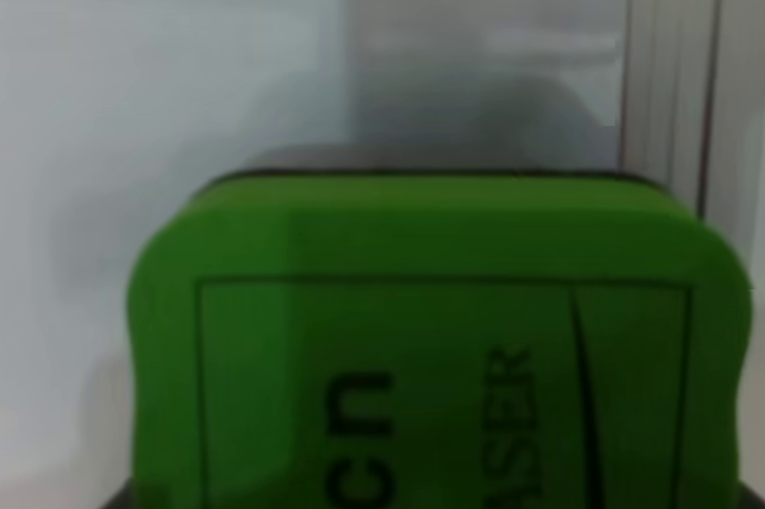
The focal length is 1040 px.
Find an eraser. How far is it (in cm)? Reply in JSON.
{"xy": [438, 426], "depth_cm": 9.4}
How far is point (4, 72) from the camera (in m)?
0.138
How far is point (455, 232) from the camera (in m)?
0.091
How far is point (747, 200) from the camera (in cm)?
14.9
